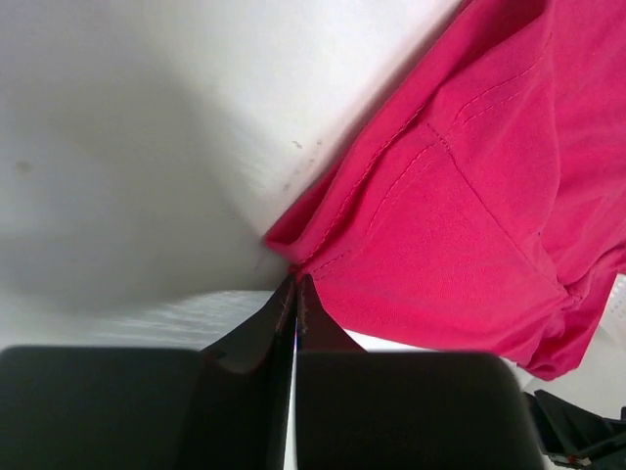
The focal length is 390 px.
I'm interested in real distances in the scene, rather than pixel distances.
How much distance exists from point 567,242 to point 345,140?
27.4 cm

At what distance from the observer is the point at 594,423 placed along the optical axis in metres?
0.496

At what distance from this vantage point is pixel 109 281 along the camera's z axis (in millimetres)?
105

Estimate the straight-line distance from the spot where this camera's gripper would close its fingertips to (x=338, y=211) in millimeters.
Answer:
32

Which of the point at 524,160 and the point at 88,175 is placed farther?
the point at 524,160

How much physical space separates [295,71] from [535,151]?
0.152 meters

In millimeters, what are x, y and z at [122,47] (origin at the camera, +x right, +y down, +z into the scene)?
(-38, -39, 77)

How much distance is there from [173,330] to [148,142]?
0.067 metres

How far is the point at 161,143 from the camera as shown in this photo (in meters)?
0.092

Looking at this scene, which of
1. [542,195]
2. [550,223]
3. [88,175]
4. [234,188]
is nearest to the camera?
[88,175]

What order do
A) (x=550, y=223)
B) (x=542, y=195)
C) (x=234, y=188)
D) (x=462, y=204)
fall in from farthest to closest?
(x=550, y=223) > (x=542, y=195) > (x=462, y=204) > (x=234, y=188)

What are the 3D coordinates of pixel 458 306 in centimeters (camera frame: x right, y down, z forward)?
(9.5, 4.5, 25.1)

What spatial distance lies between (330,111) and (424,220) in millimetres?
85

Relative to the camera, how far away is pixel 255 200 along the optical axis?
118mm

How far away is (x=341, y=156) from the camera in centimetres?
12.9

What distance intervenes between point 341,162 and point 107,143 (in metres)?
0.072

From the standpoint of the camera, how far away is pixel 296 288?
0.430ft

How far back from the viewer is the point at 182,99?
3.51 inches

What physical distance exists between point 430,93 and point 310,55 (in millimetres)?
56

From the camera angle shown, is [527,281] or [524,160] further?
[527,281]

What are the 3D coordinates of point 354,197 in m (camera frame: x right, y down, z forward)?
(0.015, -0.015, 0.142)

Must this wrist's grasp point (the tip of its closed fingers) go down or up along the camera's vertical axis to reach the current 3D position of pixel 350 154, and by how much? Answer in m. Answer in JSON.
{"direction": "up", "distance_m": 0.045}

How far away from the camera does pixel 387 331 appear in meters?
0.214

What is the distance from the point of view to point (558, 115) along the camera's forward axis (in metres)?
0.199

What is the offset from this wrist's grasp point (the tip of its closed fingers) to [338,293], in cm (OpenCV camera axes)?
(1.7, 0.7, 2.0)

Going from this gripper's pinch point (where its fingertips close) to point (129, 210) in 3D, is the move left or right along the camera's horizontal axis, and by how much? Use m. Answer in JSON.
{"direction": "left", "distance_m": 0.040}

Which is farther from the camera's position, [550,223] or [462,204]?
[550,223]
